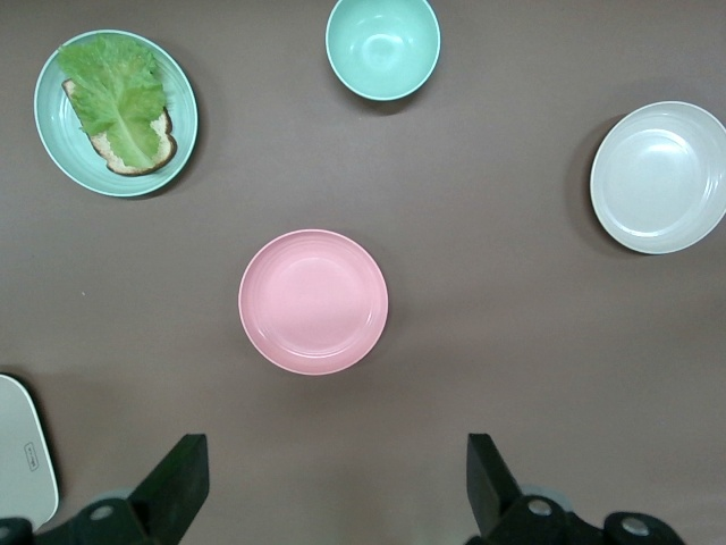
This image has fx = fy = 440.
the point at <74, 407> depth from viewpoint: 62.6cm
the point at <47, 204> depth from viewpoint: 58.2cm
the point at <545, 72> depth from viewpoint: 56.8cm
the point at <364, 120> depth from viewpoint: 57.4cm
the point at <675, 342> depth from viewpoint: 62.6cm
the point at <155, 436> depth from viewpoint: 63.4cm
